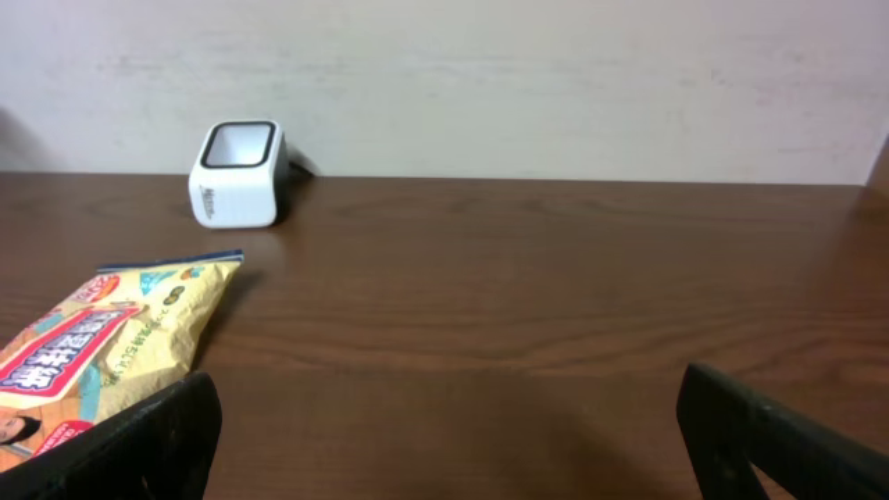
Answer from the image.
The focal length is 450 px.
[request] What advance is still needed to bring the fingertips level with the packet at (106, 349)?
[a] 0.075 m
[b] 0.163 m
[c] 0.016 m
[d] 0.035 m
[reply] b
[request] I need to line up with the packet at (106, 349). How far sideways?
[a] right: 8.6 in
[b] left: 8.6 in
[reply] b
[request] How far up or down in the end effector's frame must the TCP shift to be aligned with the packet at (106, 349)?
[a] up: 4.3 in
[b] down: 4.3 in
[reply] b
